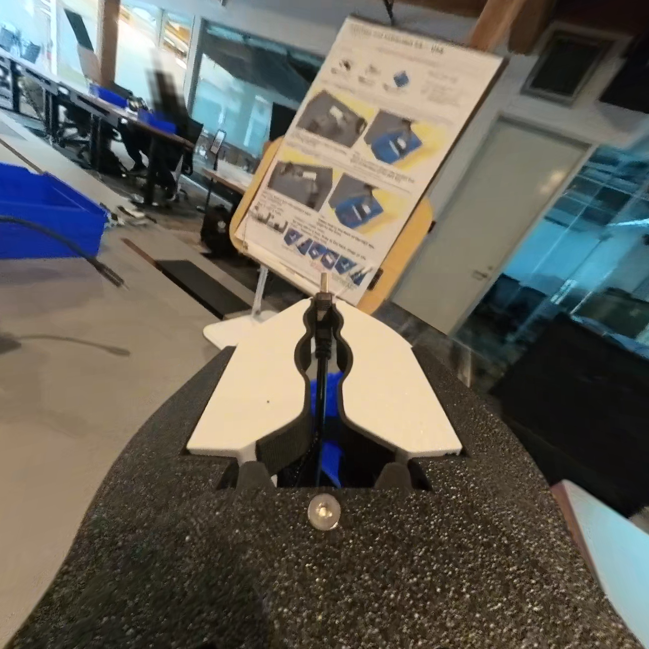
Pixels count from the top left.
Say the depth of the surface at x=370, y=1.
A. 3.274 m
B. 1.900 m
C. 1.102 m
A. 3.274 m
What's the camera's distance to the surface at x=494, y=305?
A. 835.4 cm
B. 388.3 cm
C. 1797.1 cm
B. 388.3 cm
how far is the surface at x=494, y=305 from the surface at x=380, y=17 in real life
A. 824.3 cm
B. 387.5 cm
B. 387.5 cm
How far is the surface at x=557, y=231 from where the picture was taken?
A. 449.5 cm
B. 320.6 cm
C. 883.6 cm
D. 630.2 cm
B. 320.6 cm
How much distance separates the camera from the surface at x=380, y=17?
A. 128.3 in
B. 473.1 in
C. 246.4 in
A. 128.3 in
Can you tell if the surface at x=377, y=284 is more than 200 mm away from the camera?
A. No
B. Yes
B. Yes
